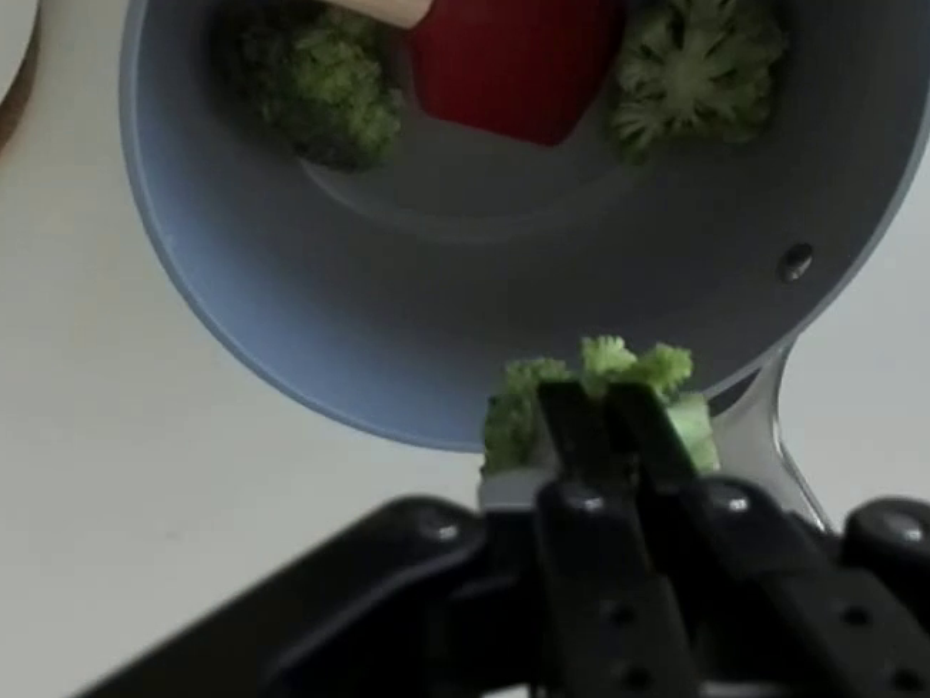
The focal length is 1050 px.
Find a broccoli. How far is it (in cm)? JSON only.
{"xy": [708, 42], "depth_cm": 33.4}
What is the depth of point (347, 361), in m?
0.32
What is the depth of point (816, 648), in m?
0.09
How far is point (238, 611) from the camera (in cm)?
10.5
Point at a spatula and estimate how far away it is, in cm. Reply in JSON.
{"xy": [511, 13], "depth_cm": 29.7}
